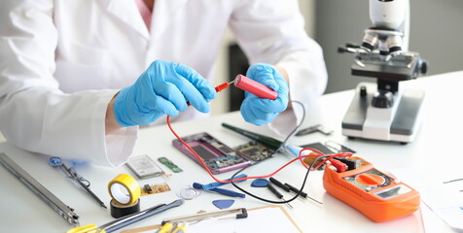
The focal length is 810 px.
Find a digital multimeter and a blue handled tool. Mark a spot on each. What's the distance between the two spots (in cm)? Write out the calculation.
Digital multimeter: pixel (371, 190), depth ≈ 111.0 cm
Blue handled tool: pixel (220, 190), depth ≈ 117.2 cm
Gap in the image plane ≈ 20.7 cm
Depth gap = 117.2 - 111.0 = 6.2 cm
Total distance = √(gap in the image plane² + depth gap²) = √(20.7² + 6.2²) = 21.6 cm
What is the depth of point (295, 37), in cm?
160.8
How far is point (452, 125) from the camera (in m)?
1.434
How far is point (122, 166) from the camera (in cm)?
127.7
